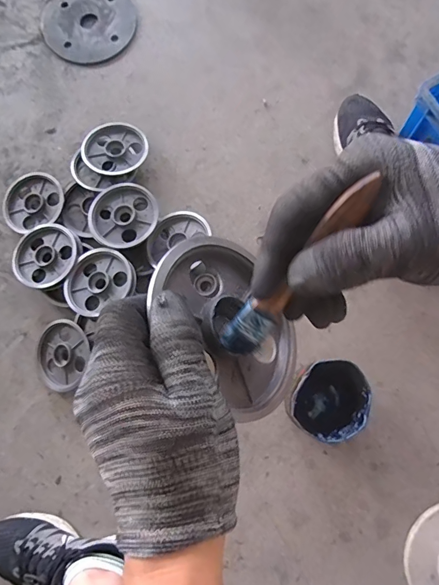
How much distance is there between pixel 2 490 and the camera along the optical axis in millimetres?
671

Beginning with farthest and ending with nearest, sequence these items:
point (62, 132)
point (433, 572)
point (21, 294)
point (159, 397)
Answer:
point (62, 132)
point (21, 294)
point (433, 572)
point (159, 397)

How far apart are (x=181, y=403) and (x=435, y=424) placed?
649mm

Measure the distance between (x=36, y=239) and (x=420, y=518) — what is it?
2.757ft

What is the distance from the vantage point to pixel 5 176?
2.690 feet

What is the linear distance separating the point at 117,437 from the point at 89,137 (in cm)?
75.3

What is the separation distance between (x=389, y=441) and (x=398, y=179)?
610 millimetres

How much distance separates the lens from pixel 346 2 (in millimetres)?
880

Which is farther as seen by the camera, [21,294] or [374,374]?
[21,294]

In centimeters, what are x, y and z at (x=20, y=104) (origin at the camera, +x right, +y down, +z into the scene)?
(-41.2, -38.8, 86.2)

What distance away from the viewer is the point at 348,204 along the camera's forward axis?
0.631ft

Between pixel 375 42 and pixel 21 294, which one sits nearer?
pixel 21 294

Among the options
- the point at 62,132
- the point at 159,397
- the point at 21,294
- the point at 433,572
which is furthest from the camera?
the point at 62,132

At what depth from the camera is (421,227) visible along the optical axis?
0.576 feet

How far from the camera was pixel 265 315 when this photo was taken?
0.23 m

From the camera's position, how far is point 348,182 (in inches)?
7.60

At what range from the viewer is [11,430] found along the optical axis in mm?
702

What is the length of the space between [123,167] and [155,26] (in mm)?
354

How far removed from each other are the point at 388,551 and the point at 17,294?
0.80 meters

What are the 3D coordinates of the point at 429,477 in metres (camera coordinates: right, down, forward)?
(0.361, 0.318, 0.645)

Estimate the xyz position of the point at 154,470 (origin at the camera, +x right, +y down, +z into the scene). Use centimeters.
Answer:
(-2.9, 8.0, 17.2)

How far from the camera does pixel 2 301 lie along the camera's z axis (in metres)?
0.76

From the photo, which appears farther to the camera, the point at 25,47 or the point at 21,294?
the point at 25,47
